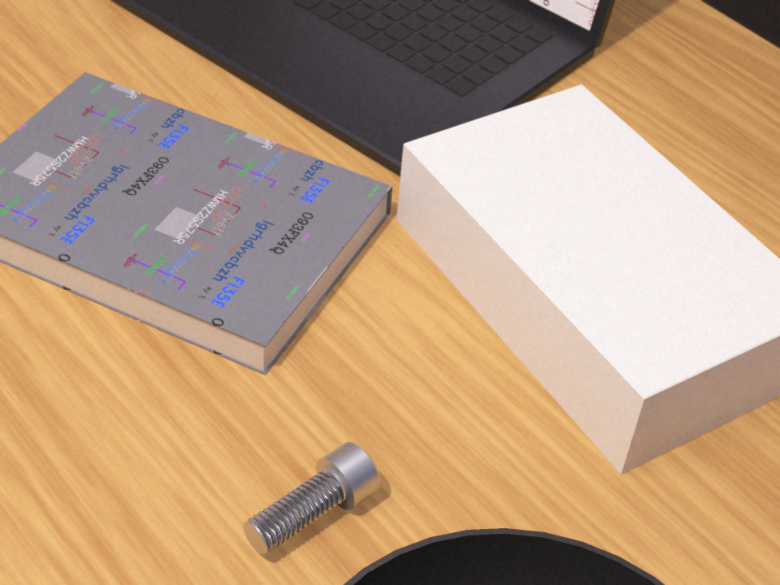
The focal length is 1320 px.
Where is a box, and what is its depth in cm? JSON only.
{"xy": [600, 270], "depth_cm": 74.3}
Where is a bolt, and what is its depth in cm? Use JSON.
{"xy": [316, 496], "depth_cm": 67.1}
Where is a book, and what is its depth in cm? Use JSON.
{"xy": [180, 218], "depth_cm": 81.0}
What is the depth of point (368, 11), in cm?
100.7
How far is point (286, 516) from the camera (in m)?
0.66
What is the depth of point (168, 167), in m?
0.84
